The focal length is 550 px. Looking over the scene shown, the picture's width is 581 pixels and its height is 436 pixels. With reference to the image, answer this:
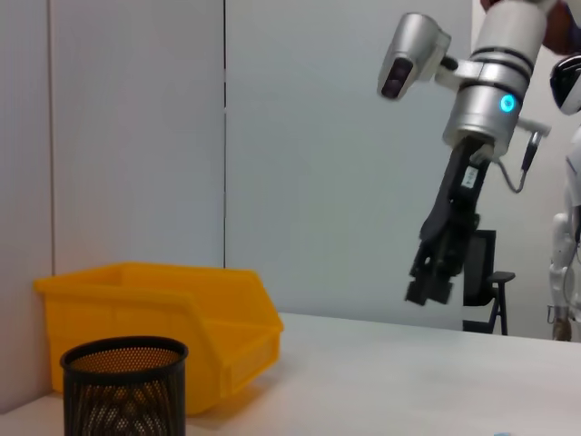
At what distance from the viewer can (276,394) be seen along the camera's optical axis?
570 mm

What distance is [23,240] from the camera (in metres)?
0.547

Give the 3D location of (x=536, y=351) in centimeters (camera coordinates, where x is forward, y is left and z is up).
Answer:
(72.5, -32.7, -17.1)

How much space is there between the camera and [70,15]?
601 millimetres

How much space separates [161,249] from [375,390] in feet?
1.175

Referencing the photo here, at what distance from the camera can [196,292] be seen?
2.052 ft

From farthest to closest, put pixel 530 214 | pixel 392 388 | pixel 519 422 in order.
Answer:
pixel 530 214
pixel 392 388
pixel 519 422

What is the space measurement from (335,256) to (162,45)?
41.8cm

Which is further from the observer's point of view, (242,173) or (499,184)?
(499,184)

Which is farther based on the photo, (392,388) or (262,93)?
(262,93)

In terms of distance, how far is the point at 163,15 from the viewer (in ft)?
2.522

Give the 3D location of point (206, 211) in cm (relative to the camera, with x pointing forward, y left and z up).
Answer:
(90.3, 12.8, 1.5)

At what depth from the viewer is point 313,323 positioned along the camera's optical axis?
2.799 feet

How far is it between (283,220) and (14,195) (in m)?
0.476

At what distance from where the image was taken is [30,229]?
55.6cm

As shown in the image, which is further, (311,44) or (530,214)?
(530,214)

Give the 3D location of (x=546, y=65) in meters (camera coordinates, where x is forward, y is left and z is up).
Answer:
(2.554, -1.200, 0.707)

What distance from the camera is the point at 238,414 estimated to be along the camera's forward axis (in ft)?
1.709

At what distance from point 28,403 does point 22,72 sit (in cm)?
32.3

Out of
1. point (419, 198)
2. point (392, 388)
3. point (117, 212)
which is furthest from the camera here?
point (419, 198)

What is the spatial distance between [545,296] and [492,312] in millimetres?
619

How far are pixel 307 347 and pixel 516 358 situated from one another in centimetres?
26.1

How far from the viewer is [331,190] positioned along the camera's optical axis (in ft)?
2.981
